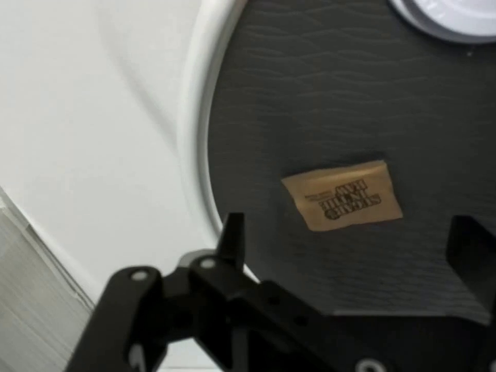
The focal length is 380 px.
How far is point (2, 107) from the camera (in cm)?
24.9
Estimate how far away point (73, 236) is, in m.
0.345
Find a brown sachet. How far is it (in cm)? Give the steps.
Location: (344, 197)
Opposite edges: (295, 204), (393, 188)
Size in pixels = √((393 − 295)² + (204 − 188)²) = 99 px
Real size ≈ 6.1 cm
Distance from the camera = focal length × real size / size in pixels = 380 × 6.1 / 99 = 23.4 cm
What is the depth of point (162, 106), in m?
0.225
